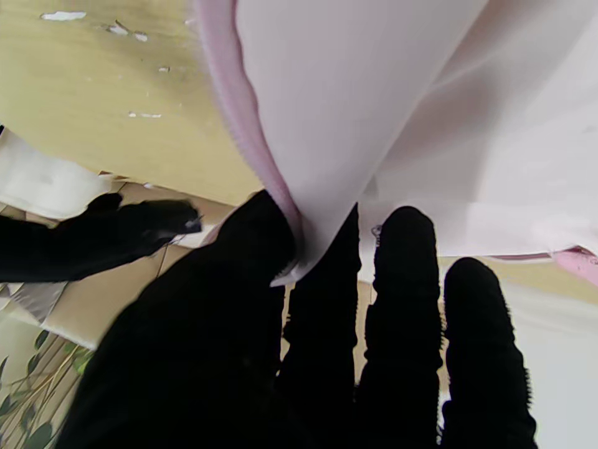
### The point at (166, 179) is less than 500 mm from camera, true?
No

### Checking: how far is the point at (585, 381) from the point at (570, 432)?
62 mm

### Judge whether the point at (570, 432) lies more than 100 mm away from the camera.
Yes

### Is the point at (97, 146) nearer to the camera than the point at (173, 63), or the other way round?
The point at (173, 63)

### The point at (3, 314) vs the point at (585, 381): how much deeper into the scene is the first?
291 mm

### Guess how far the point at (71, 19) is from the lens.
347 mm

### Between the point at (173, 63) and the point at (71, 19), what's the distance?
105 mm

